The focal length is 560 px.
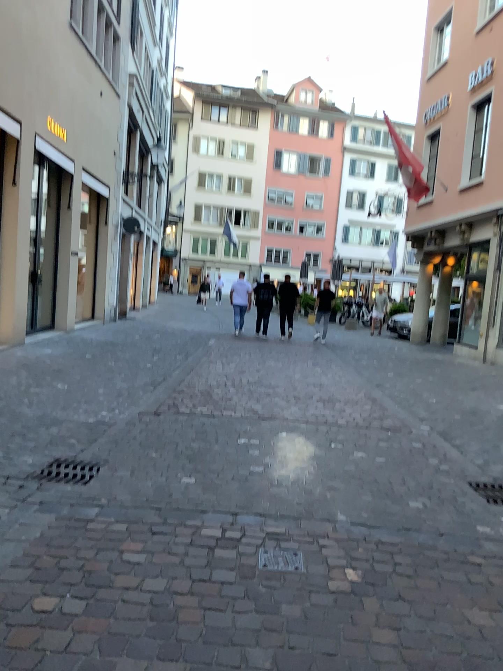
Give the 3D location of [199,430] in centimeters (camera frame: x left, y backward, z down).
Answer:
(45, -486, 89)

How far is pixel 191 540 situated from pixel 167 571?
341 mm

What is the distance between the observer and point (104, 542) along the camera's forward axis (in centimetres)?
273

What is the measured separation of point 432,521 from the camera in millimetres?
3309

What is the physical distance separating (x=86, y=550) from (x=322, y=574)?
3.65 feet

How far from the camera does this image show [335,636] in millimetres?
2047

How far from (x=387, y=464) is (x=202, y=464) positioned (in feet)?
4.77

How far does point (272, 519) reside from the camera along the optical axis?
3.13 meters

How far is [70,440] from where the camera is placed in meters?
4.46

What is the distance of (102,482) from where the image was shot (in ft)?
11.8

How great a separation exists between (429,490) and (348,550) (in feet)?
4.27

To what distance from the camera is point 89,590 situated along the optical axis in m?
2.28

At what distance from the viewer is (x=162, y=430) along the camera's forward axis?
4.83 m

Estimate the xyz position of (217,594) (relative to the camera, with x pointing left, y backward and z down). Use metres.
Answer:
(0.14, -2.29, 1.10)

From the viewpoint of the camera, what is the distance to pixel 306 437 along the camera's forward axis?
4801mm

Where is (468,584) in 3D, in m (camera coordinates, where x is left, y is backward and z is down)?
(-1.01, -2.56, 1.18)
